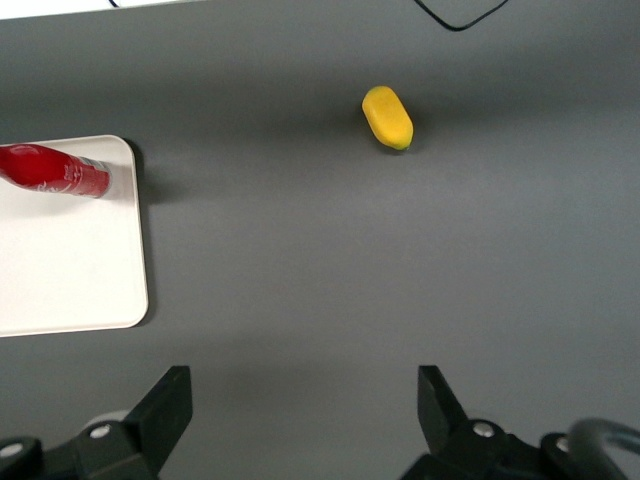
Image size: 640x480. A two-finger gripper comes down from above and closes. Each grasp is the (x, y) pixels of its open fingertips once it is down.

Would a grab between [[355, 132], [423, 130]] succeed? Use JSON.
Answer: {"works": true}

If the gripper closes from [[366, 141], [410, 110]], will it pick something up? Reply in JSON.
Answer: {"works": true}

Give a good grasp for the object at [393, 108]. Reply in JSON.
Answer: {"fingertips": [[361, 134], [411, 112]]}

